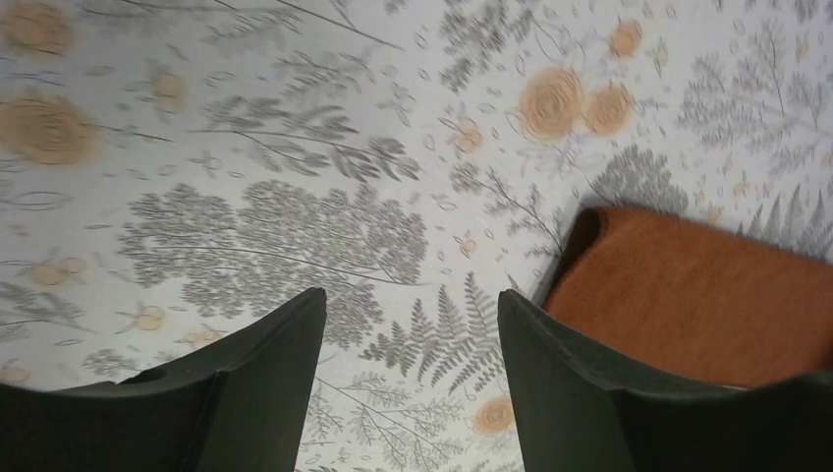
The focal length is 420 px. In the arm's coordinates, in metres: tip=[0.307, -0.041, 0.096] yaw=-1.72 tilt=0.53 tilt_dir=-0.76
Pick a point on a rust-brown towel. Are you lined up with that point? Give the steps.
Rust-brown towel: at (701, 300)
Where the gripper would land: (358, 206)
Offset right in the image ≈ 0.276 m
Offset up in the image ≈ -0.109 m
Image right, in the arm's axes = (cos(yaw), sin(yaw)) = (cos(-1.72), sin(-1.72)) = (-0.149, -0.989)
Image up, in the arm's axes = (-sin(yaw), cos(yaw)) = (0.989, -0.149)
Move = offset right * image right + offset up * image up = 0.276 * (-0.149, -0.989) + (-0.109) * (0.989, -0.149) = (-0.149, -0.257) m
New position = tip + move = (0.307, -0.041) + (-0.149, -0.257) = (0.158, -0.298) m
Distance to move = sqrt((-0.149)^2 + (-0.257)^2) = 0.297 m
Lined up (within 0.02 m)? 0.297 >= 0.02, so no
